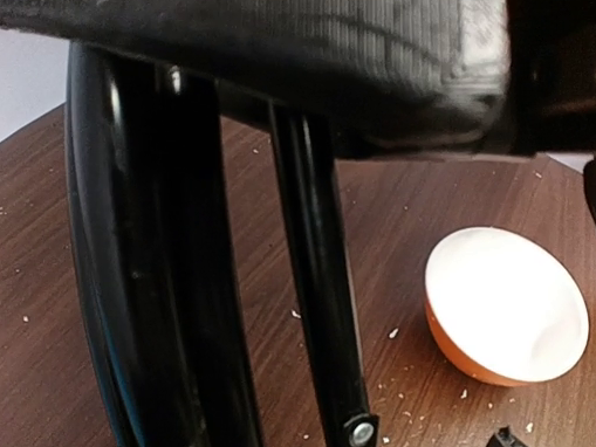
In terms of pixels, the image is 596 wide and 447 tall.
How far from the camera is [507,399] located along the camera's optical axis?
21.8 centimetres

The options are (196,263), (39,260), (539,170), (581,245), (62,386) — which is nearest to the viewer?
(196,263)

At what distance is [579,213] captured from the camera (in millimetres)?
370

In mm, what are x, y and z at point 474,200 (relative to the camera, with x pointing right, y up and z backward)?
(176, 25, -367)

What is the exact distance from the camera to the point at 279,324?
0.847 feet

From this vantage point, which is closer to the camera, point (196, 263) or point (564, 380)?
point (196, 263)

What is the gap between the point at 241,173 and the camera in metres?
0.372

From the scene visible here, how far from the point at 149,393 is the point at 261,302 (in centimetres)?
21.2

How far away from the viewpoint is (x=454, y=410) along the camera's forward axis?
21.5 cm

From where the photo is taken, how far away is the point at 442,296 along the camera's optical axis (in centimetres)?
24.8

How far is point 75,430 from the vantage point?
0.193 metres

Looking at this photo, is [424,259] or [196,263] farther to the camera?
[424,259]

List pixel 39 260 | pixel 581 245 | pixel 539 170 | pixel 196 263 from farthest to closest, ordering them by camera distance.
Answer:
1. pixel 539 170
2. pixel 581 245
3. pixel 39 260
4. pixel 196 263

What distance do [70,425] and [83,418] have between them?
0.034 ft

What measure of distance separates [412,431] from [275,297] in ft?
0.425

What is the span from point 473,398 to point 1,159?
1.774 ft

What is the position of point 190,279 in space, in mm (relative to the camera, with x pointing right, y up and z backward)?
(-18, -9, -64)

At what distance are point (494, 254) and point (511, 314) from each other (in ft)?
0.146

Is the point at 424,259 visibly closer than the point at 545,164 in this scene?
Yes

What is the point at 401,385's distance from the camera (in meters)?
0.228

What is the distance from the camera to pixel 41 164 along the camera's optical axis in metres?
0.379

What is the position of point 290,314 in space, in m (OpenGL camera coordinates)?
(-0.005, -0.062, -0.264)

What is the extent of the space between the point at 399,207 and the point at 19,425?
0.350 metres
